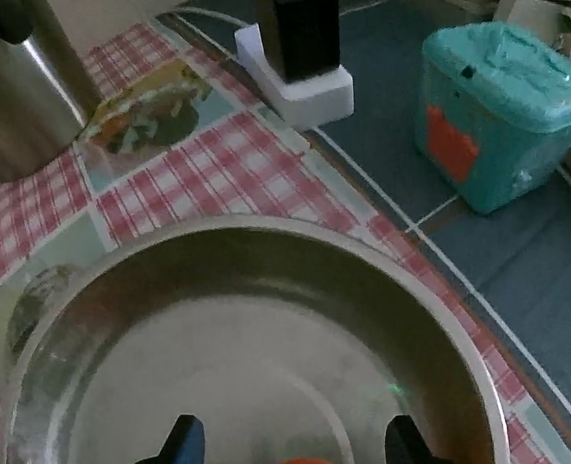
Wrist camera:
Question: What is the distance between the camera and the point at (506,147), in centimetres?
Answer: approximately 16.4 cm

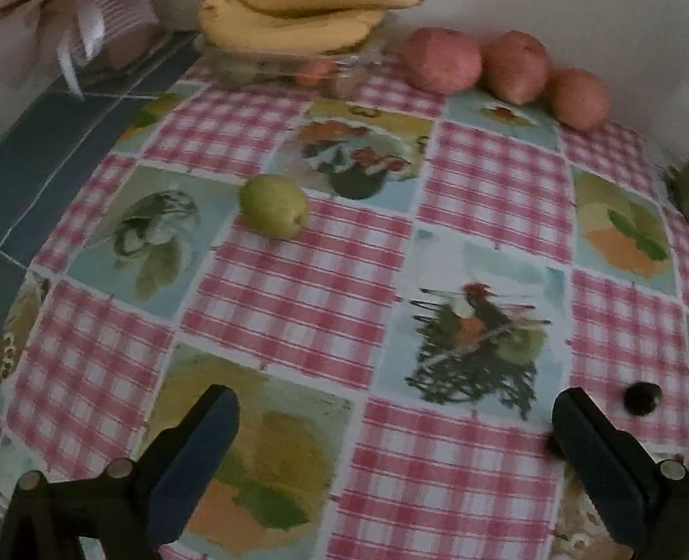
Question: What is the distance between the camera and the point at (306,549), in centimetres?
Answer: approximately 16.1 cm

